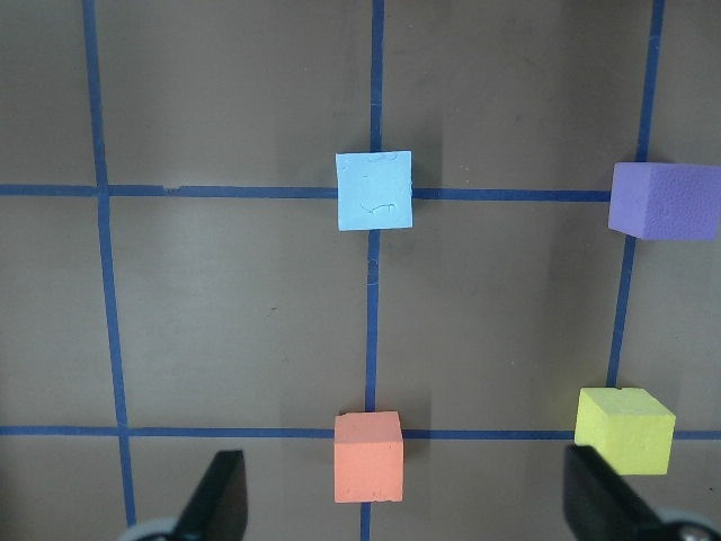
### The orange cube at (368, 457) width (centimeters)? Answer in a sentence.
The width across the orange cube at (368, 457) works out to 6.2 centimeters.

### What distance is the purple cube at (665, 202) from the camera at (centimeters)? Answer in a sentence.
From where the picture was taken, the purple cube at (665, 202) is about 41.5 centimeters away.

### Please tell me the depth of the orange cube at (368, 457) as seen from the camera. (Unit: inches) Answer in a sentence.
Relative to the camera, the orange cube at (368, 457) sits at a depth of 18.4 inches.

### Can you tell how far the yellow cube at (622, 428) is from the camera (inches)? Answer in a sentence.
In camera coordinates, the yellow cube at (622, 428) has a depth of 18.2 inches.

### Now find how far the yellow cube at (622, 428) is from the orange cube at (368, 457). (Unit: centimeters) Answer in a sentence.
As the crow flies, the orange cube at (368, 457) to the yellow cube at (622, 428) is 22.6 centimeters.

